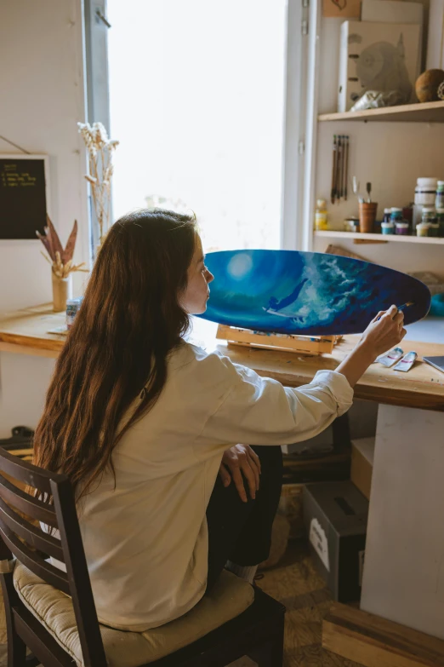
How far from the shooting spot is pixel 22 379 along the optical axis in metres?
2.42

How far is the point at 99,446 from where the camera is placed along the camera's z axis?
982 mm

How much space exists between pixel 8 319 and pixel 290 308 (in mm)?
1099

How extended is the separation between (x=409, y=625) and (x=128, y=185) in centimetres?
183

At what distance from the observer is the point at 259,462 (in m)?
1.27

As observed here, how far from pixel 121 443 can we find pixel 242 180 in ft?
5.42

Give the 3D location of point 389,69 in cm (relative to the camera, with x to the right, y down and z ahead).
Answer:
(60, -95, 214)

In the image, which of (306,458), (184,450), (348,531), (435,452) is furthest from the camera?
(306,458)

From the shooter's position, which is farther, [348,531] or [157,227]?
[348,531]

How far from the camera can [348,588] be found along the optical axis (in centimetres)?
182

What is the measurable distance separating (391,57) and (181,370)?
5.53 feet

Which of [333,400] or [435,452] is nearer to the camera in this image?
[333,400]

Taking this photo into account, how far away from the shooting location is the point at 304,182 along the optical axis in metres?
2.33

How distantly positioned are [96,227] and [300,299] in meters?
1.16

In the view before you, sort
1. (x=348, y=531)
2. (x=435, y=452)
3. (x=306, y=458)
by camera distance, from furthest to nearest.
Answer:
(x=306, y=458) → (x=348, y=531) → (x=435, y=452)

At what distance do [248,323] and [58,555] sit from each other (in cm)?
85

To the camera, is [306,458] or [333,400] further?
[306,458]

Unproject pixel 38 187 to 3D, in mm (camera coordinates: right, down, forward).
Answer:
(-692, -549, 2250)

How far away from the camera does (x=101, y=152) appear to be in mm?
2150

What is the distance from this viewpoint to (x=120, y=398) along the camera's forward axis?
98 cm

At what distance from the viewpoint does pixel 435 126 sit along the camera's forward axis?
2.21m

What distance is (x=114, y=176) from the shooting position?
2395mm

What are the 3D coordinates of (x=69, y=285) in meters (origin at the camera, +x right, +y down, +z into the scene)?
(-0.56, -0.17, 2.17)
